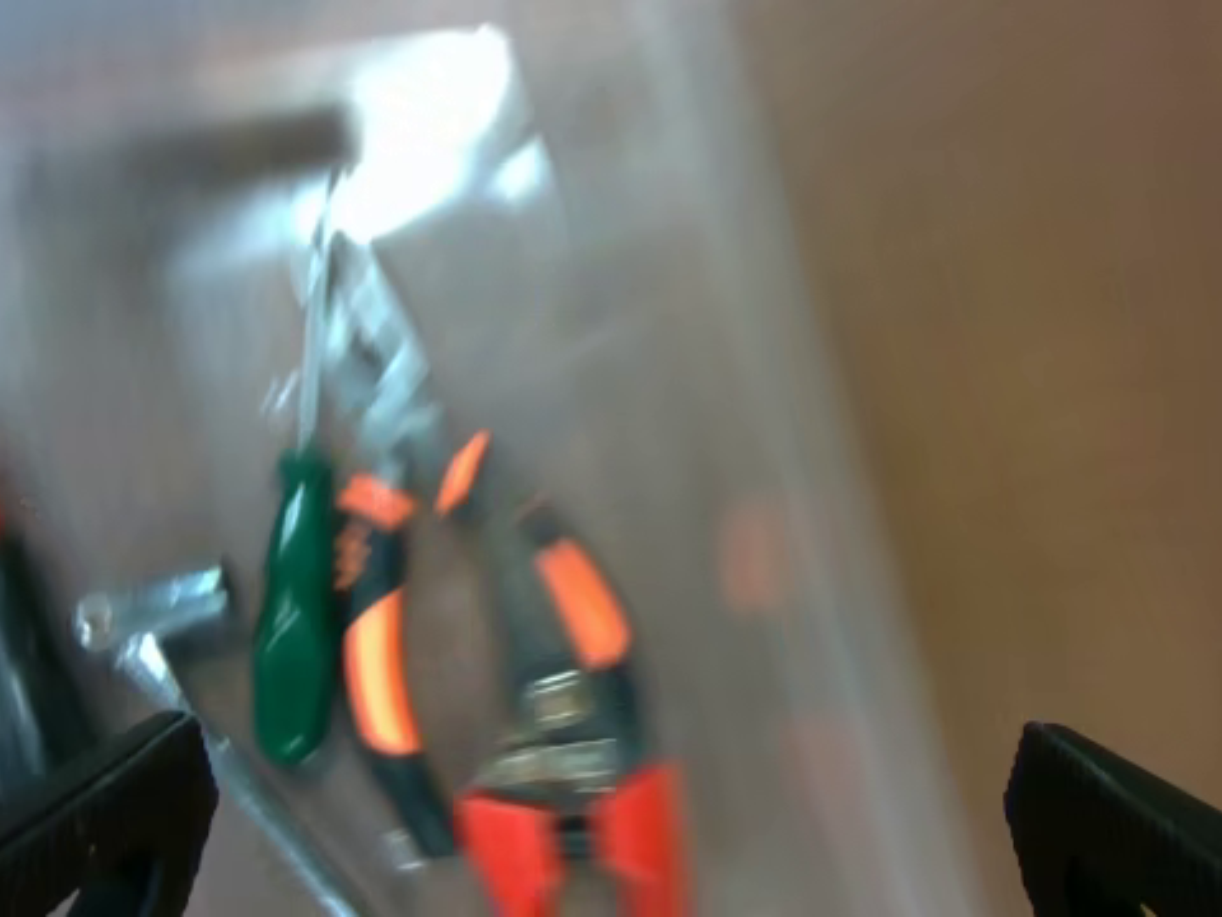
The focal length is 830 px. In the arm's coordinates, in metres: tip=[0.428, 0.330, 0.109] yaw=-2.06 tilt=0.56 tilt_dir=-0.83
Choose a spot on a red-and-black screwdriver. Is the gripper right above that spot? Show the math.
Red-and-black screwdriver: at (31, 722)
Where the gripper would land: (522, 644)
Gap right in the picture ≈ -0.103 m
Gap up in the picture ≈ -0.015 m
Picture right, in the arm's axes = (cos(yaw), sin(yaw)) = (cos(-2.06), sin(-2.06)) = (-0.470, -0.883)
Picture up, in the arm's axes = (-sin(yaw), cos(yaw)) = (0.883, -0.470)
Move = gap right × picture right + gap up × picture up = -0.103 × (-0.470, -0.883) + (-0.015) × (0.883, -0.470) = (0.035, 0.098) m
New position = tip + move = (0.428, 0.330) + (0.035, 0.098) = (0.463, 0.428) m
Length of the move = √(0.035² + 0.098²) = 0.104 m
Lined up (within 0.02 m)? 0.104 ≥ 0.02, so no
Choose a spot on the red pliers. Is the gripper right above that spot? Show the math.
Red pliers: at (568, 801)
Where the gripper would land: (522, 644)
Gap right in the picture ≈ 0.009 m
Gap up in the picture ≈ -0.032 m
Picture right, in the arm's axes = (cos(yaw), sin(yaw)) = (cos(-2.06), sin(-2.06)) = (-0.470, -0.883)
Picture up, in the arm's axes = (-sin(yaw), cos(yaw)) = (0.883, -0.470)
Move = gap right × picture right + gap up × picture up = 0.009 × (-0.470, -0.883) + (-0.032) × (0.883, -0.470) = (-0.032, 0.007) m
New position = tip + move = (0.428, 0.330) + (-0.032, 0.007) = (0.396, 0.337) m
Length of the move = √((-0.032)² + 0.007²) = 0.033 m
Lined up (within 0.02 m)? 0.033 ≥ 0.02, so no
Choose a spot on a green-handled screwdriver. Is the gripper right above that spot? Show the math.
Green-handled screwdriver: at (296, 635)
Where the gripper would land: (522, 644)
Gap right in the picture ≈ -0.048 m
Gap up in the picture ≈ 0.004 m
Picture right, in the arm's axes = (cos(yaw), sin(yaw)) = (cos(-2.06), sin(-2.06)) = (-0.470, -0.883)
Picture up, in the arm's axes = (-sin(yaw), cos(yaw)) = (0.883, -0.470)
Move = gap right × picture right + gap up × picture up = -0.048 × (-0.470, -0.883) + 0.004 × (0.883, -0.470) = (0.026, 0.041) m
New position = tip + move = (0.428, 0.330) + (0.026, 0.041) = (0.454, 0.371) m
Length of the move = √(0.026² + 0.041²) = 0.049 m
Lined up (within 0.02 m)? 0.049 ≥ 0.02, so no
